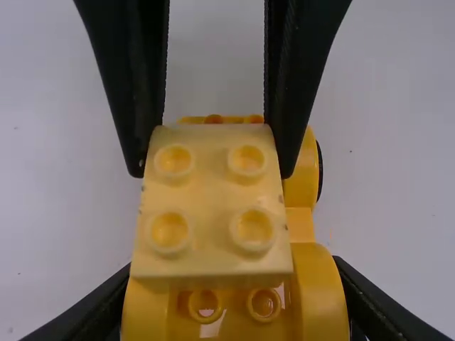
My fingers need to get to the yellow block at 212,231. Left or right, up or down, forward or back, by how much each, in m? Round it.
Left 0.01m / up 0.03m / back 0.02m
